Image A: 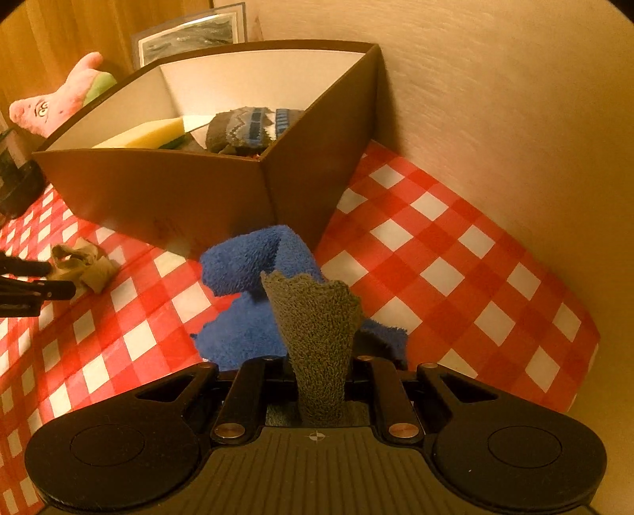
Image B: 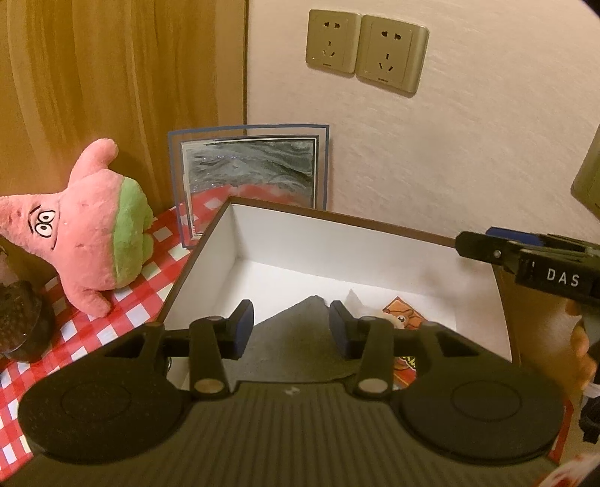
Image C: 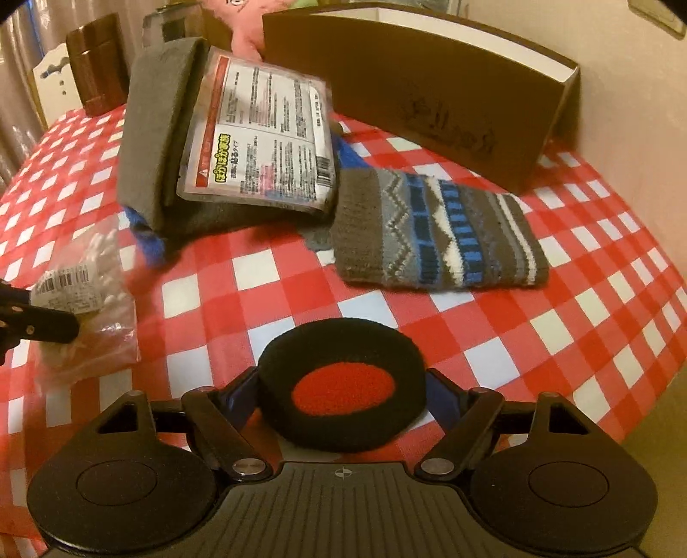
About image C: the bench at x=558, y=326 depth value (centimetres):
18
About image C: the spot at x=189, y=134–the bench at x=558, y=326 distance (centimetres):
26
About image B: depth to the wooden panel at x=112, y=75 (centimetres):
27
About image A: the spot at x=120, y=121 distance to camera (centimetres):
31
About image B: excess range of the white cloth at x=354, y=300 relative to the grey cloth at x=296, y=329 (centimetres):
6
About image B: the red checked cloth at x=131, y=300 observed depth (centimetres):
34
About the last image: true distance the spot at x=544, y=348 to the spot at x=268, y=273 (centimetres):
18
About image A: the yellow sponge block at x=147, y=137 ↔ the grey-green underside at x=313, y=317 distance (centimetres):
29
